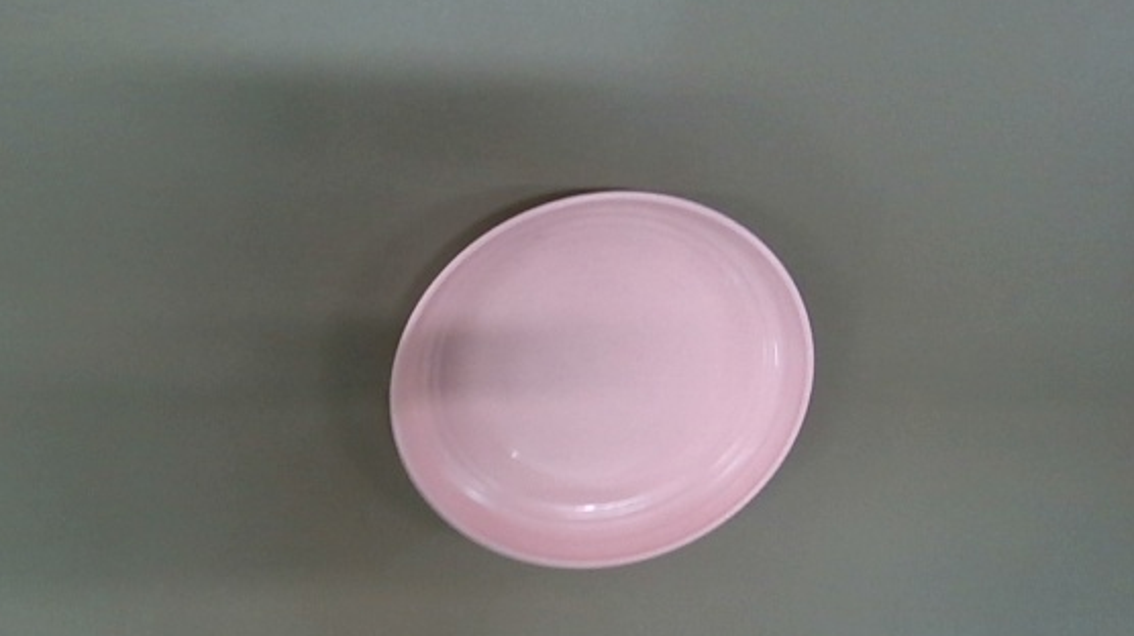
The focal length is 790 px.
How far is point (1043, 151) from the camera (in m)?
0.352
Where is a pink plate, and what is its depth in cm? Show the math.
Pixel: (600, 386)
Opposite edges: (410, 475), (792, 285)
Size in the image = sqrt((792 - 410)^2 + (475 - 285)^2) = 427 px
Physical size: about 19.5 cm
Depth = focal length * physical size / size in the image = 790 * 19.5 / 427 = 36.1 cm
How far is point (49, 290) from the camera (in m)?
0.345
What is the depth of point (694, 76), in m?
0.326
